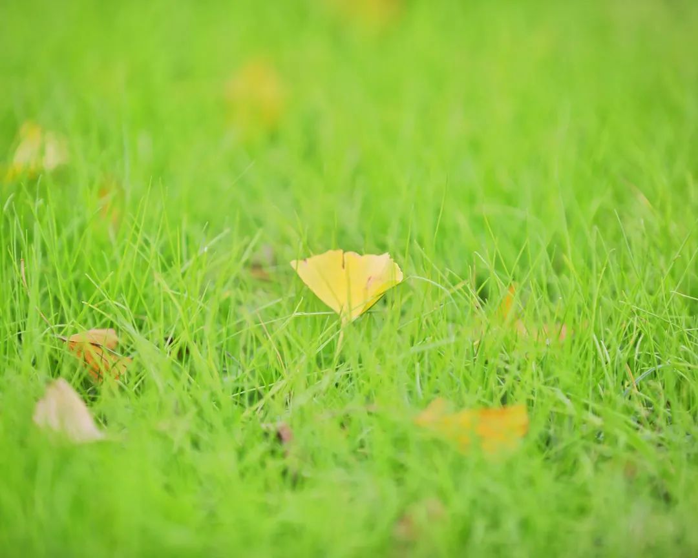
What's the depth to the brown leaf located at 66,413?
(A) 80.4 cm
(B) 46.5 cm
(B) 46.5 cm
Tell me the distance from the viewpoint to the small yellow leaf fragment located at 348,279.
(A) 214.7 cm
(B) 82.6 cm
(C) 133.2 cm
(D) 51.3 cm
(D) 51.3 cm
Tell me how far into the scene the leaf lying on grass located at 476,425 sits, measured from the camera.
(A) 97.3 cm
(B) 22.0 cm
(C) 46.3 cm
(C) 46.3 cm
